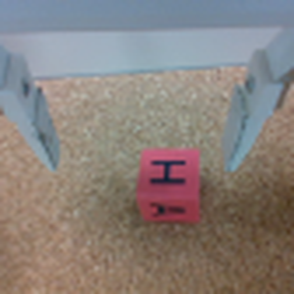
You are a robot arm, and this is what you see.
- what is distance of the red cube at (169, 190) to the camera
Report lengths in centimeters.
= 20.6
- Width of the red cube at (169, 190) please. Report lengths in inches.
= 1.3
